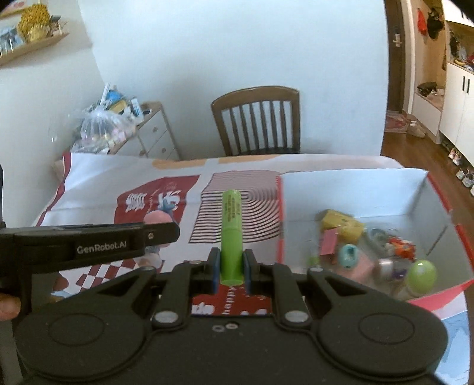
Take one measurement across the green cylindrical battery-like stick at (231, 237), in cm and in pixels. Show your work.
Physical size ≈ 1.4 cm
Edge pixels: (221, 237), (242, 237)
Apparent size = 242 - 221 = 21 px
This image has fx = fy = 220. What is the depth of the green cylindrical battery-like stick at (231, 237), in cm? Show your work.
Distance = focal length * physical size / apparent size = 220 * 1.4 / 21 = 14.7 cm
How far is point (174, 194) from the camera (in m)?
0.51
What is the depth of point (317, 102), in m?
1.03
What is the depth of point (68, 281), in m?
0.39
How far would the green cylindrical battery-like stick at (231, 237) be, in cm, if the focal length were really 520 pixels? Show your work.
Distance = focal length * physical size / apparent size = 520 * 1.4 / 21 = 34.7 cm
